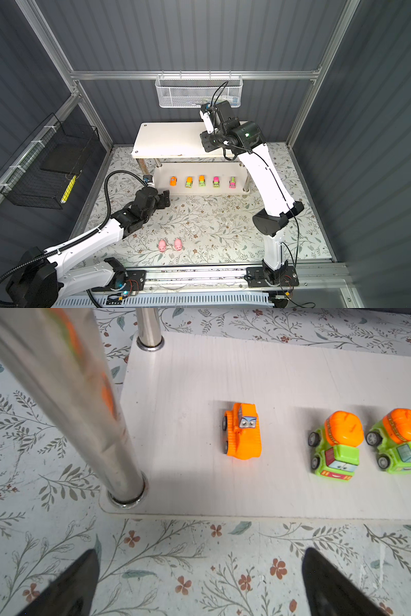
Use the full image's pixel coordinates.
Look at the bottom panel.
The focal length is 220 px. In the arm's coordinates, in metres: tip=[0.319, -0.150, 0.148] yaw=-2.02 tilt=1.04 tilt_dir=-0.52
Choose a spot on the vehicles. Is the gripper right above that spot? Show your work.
Vehicles: at (336, 444)
Spot straight below the gripper: (183, 576)
Error right in the picture: about 0.121 m
Error up in the picture: about 0.084 m
Picture right, in the arm's axes = (cos(yaw), sin(yaw)) = (cos(-2.02), sin(-2.02)) = (-0.434, -0.901)
Picture up, in the arm's axes = (-sin(yaw), cos(yaw)) = (0.901, -0.434)
Move = error right * picture right + error up * picture up = 0.121 * (-0.434, -0.901) + 0.084 * (0.901, -0.434) = (0.023, -0.145) m
Goal = tip + move = (0.319, -0.150) + (0.023, -0.145) = (0.342, -0.295) m
Length of the move = sqrt(0.023^2 + (-0.145)^2) = 0.147 m
Lined up (within 0.02 m)? 0.147 >= 0.02, so no
